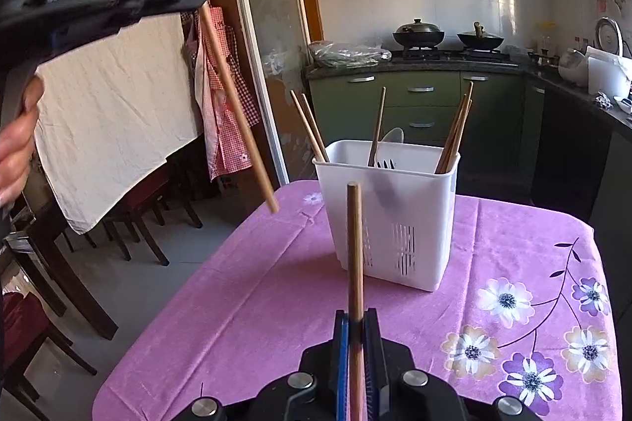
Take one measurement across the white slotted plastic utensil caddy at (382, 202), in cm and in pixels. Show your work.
True size ~ 16.2 cm
Endpoints: (374, 277), (389, 141)
Apparent size = sqrt((389 - 374)**2 + (277 - 141)**2) = 137 px
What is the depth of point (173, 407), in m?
0.264
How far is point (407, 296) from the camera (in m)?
0.353
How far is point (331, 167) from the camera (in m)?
0.294
